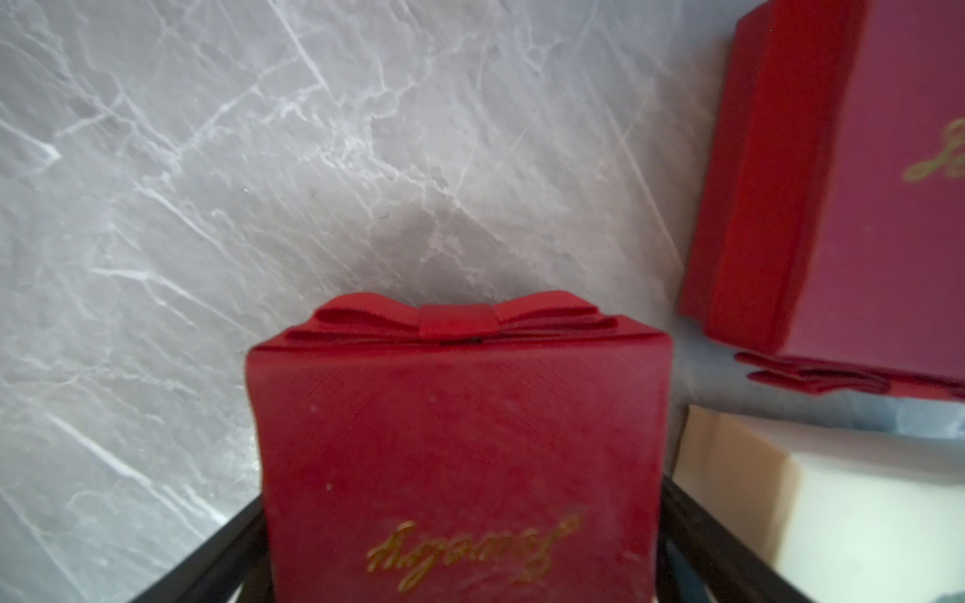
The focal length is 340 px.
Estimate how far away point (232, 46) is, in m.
0.09
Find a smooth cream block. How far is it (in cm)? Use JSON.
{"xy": [836, 496], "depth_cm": 7.6}
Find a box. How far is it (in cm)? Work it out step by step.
Location: (459, 443)
Endpoints: (259, 446), (664, 446)
Apparent span = 664 - 259 = 405 px
Actual span: about 8.1 cm
Depth = focal length * actual span / apparent span = 340 * 8.1 / 405 = 6.8 cm
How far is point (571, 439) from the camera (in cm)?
6.9
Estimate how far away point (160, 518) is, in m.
0.10
